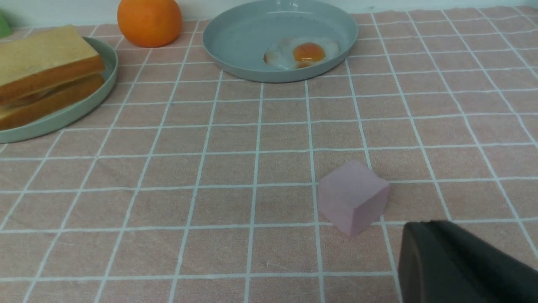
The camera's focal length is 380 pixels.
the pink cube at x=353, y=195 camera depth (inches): 9.9
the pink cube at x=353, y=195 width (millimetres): 50
